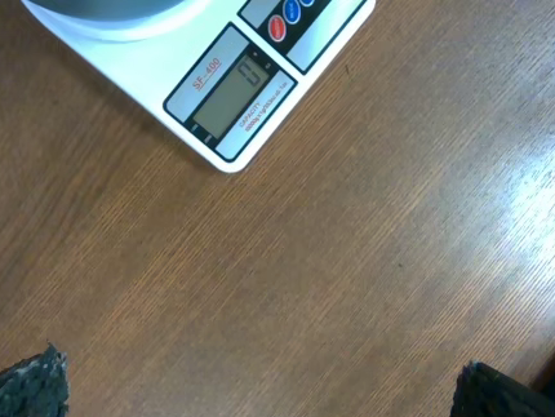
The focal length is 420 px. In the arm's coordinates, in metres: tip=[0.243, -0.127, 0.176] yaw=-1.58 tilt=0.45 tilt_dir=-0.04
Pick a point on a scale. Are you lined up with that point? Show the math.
Scale: pixel (217, 62)
Going straight down, the gripper lands at: (262, 282)
Error right in the picture ≈ -0.028 m
Error up in the picture ≈ 0.138 m
Picture right, in the arm's axes = (cos(yaw), sin(yaw)) = (cos(-1.58), sin(-1.58)) = (-0.009, -1.000)
Picture up, in the arm's axes = (-sin(yaw), cos(yaw)) = (1.000, -0.009)
Move = error right * picture right + error up * picture up = -0.028 * (-0.009, -1.000) + 0.138 * (1.000, -0.009) = (0.138, 0.027) m
Target = tip + move = (0.243, -0.127) + (0.138, 0.027) = (0.381, -0.100) m
Distance to move = sqrt(0.138^2 + 0.027^2) = 0.141 m
Lined up (within 0.02 m)? 0.141 >= 0.02, so no
